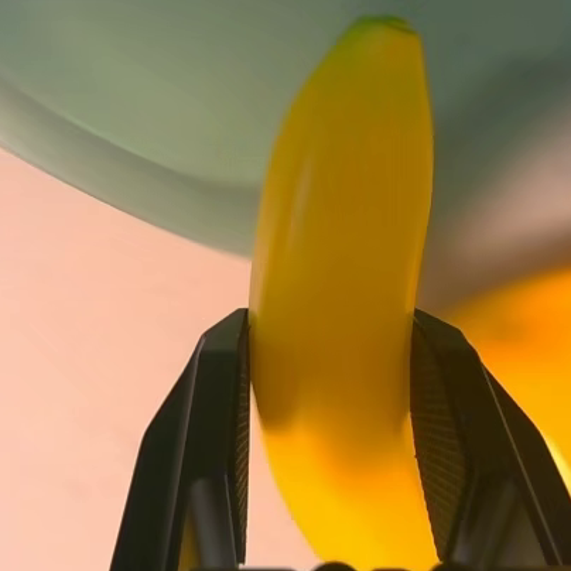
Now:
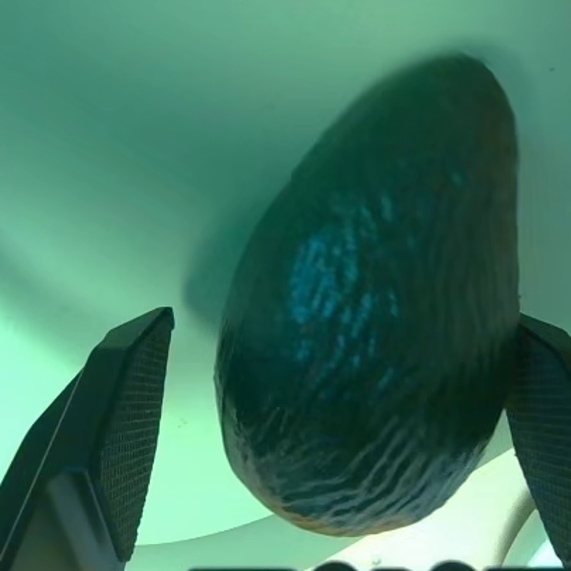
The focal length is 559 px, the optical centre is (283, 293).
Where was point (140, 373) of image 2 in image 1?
on the gripper
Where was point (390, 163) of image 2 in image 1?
out of view
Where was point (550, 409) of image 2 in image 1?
on the gripper
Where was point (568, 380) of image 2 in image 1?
on the gripper
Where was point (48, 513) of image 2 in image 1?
on the gripper
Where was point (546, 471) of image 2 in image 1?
on the gripper
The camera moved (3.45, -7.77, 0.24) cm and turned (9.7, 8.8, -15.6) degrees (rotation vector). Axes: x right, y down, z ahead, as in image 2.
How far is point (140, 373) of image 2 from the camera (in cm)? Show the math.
In image 1: it moves with the camera, so can't triangulate
Estimated depth ≈ 10.5 cm
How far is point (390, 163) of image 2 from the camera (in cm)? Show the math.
In image 1: out of view, so can't triangulate
Estimated depth ≈ 9.5 cm
